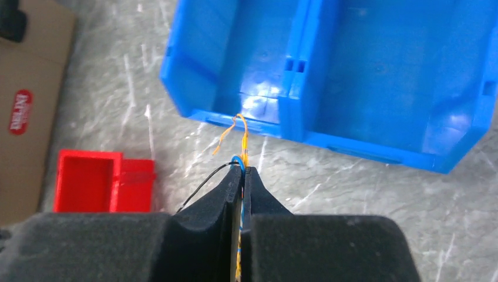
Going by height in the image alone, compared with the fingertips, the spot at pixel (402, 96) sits higher.
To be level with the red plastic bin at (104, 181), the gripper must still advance 0.14 m.
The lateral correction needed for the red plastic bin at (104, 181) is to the left.
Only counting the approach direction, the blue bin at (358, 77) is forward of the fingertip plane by 0.19 m.
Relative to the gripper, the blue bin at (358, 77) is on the right.
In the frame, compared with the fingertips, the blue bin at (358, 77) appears higher.
